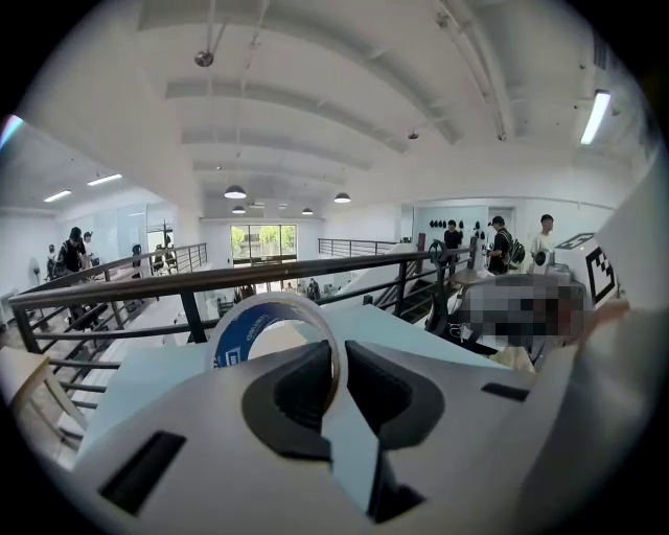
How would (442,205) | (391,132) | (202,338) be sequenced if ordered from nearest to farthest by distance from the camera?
(202,338) → (391,132) → (442,205)

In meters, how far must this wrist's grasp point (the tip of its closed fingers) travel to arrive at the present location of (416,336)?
0.620

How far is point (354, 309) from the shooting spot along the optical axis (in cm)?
83.7

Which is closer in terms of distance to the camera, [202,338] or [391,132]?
[202,338]

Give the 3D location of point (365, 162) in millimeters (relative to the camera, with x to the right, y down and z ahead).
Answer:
(1028, -3450, 4602)

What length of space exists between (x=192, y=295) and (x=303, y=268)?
499 mm

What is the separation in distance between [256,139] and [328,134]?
179.4cm

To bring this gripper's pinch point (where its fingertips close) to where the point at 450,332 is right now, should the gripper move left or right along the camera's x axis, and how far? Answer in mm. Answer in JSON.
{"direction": "right", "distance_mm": 912}

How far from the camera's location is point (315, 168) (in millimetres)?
4822

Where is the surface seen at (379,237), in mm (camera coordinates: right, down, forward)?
(1566, -994, 5225)

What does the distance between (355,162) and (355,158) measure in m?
0.165

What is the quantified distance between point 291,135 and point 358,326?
4.481 m

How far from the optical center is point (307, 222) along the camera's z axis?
6583mm

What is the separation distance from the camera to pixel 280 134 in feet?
10.098

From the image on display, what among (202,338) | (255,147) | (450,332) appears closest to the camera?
(202,338)

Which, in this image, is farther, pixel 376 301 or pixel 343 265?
pixel 376 301

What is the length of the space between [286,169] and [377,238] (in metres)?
3.808

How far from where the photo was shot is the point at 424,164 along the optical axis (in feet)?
11.209

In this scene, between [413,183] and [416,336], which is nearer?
[416,336]

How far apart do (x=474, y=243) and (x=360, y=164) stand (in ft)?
13.360

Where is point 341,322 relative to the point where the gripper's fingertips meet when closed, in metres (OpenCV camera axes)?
(0.025, 0.206, 0.599)

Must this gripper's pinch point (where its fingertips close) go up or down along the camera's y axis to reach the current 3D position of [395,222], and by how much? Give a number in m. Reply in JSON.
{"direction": "up", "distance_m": 1.483}

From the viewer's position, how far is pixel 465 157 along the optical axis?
2574 millimetres

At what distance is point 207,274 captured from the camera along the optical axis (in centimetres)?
53.1

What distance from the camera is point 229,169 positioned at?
378.3 centimetres

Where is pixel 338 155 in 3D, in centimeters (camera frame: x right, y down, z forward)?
(11.9, -336.1, 415.9)

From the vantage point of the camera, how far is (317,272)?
0.794 meters
